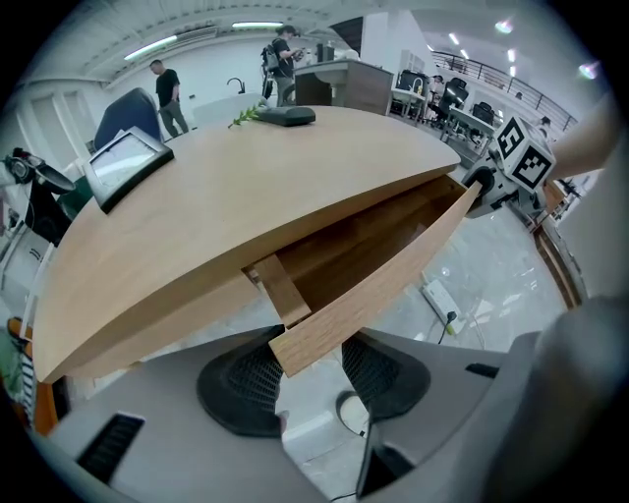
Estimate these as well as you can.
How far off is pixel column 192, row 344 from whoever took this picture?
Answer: Maybe 37.3 cm.
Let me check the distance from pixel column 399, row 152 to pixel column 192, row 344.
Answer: That's roughly 68.9 cm.
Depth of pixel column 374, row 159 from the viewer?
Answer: Somewhere near 10.5 cm.
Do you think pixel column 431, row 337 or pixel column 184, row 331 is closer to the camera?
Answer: Looks like pixel column 184, row 331.
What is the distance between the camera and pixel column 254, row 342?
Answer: Looks like 6.8 cm.
